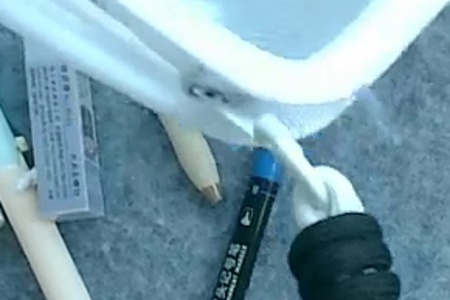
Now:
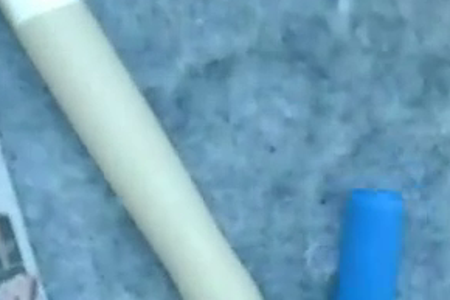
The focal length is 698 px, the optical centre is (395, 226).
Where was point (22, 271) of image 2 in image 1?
[93, 139]
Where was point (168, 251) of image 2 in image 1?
[168, 127]
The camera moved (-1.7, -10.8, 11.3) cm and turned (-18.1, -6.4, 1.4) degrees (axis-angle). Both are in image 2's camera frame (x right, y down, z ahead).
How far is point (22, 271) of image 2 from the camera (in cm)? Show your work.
Same point in image 1: (93, 139)
Lens distortion: small
With the camera's turn undone = (93, 139) rotated by (18.1, 6.4, -1.4) degrees = (154, -86)
Shift in y = -86 - 271 = -357 px
Pixels from centre = -86 - 226 = -312 px
Depth = (focal length · move down - pixels from centre · move ahead) / shift = (698 · (-10.8) - (-312) · 11.3) / (-357) = (-7538.4 - (-3525.6)) / (-357) = -4012.8 / (-357) = 11.2 cm
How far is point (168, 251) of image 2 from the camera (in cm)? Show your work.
Same point in image 1: (168, 127)
Lens distortion: small
With the camera's turn undone = (168, 127) rotated by (18.1, 6.4, -1.4) degrees = (229, -105)
Shift in y = -105 - 251 = -356 px
Pixels from centre = -105 - 226 = -331 px
Depth = (focal length · move down - pixels from centre · move ahead) / shift = (698 · (-10.8) - (-331) · 11.3) / (-356) = (-7538.4 - (-3740.3)) / (-356) = -3798.1 / (-356) = 10.7 cm
